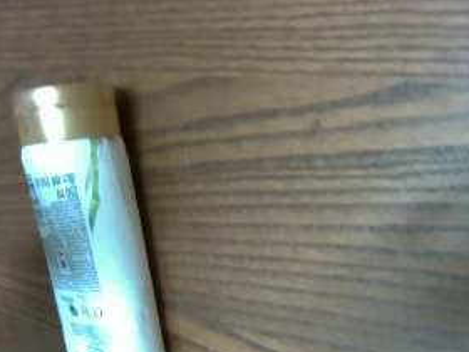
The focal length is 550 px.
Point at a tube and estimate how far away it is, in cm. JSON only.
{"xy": [76, 165], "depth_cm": 25.4}
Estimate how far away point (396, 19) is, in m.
0.212
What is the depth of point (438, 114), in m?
0.210
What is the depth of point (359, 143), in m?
0.226
